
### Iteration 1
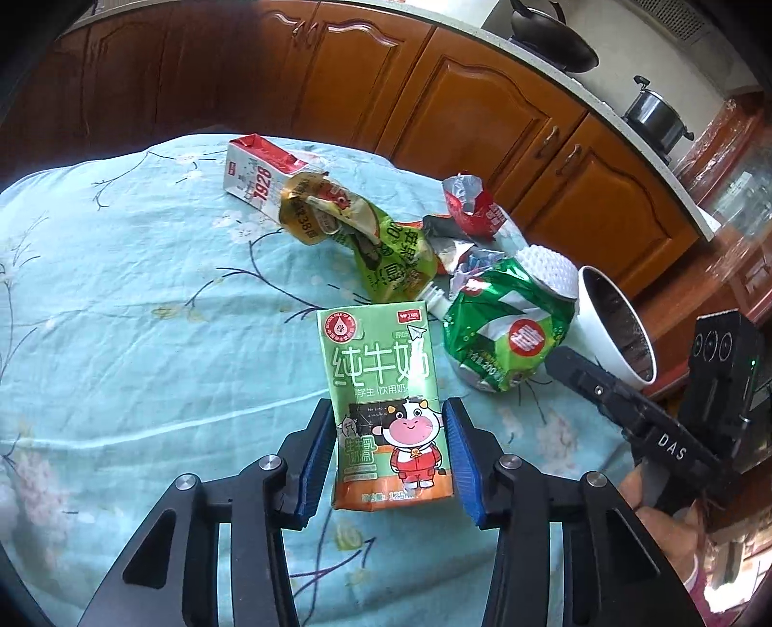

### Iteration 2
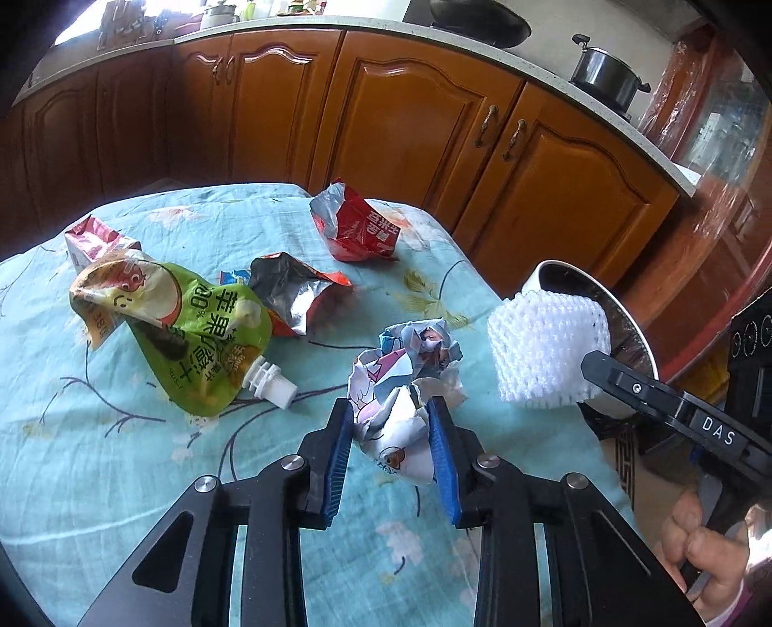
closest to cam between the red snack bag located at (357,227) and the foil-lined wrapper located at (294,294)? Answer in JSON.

{"result": "foil-lined wrapper"}

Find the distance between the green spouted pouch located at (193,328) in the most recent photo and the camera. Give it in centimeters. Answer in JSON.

{"result_cm": 13.0}

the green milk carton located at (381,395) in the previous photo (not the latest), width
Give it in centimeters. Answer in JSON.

{"result_cm": 3.9}

